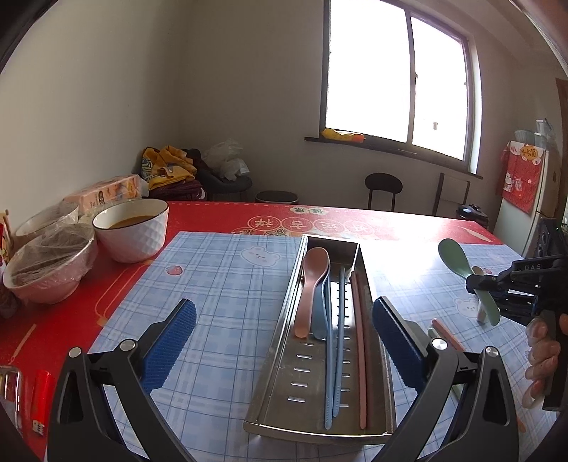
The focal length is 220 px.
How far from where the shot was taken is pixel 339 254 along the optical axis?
0.33 m

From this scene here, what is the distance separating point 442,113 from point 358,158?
3.151 ft

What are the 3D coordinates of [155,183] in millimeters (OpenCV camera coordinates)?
(-447, -188, 663)

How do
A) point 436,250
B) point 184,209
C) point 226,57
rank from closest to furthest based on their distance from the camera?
1. point 436,250
2. point 184,209
3. point 226,57

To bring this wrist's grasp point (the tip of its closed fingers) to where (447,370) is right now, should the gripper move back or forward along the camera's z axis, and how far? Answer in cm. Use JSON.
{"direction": "back", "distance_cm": 8.5}

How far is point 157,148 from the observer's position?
899 mm

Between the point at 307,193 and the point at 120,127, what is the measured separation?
3.493 ft

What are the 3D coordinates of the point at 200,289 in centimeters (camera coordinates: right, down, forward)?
(-10.7, 6.9, 26.6)

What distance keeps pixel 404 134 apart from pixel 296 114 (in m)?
0.82

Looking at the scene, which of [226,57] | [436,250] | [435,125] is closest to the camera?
[436,250]

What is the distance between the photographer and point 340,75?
1.11 meters

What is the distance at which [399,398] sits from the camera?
0.13 m

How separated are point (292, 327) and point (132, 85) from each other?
101.6 centimetres

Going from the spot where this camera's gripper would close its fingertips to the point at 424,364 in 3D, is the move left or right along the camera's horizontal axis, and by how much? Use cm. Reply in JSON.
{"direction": "right", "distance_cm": 5.0}

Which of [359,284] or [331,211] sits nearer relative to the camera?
[359,284]

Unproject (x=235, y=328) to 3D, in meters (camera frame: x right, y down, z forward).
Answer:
(-0.050, 0.097, 0.214)

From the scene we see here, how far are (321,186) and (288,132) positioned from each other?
1.244ft

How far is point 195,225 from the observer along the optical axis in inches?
17.66

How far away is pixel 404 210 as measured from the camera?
1.36 metres

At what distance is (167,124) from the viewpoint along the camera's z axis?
0.96 metres

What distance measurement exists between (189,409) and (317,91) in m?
1.39

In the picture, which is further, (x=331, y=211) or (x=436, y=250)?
(x=331, y=211)

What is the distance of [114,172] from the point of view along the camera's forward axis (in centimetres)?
61.8

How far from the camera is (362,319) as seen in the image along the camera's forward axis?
22.1cm

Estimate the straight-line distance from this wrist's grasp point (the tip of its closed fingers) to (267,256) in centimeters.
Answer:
22.2

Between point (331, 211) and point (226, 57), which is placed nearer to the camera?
point (331, 211)

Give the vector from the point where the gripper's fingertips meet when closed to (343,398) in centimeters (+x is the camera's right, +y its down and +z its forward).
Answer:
(5.2, 10.2, 1.1)
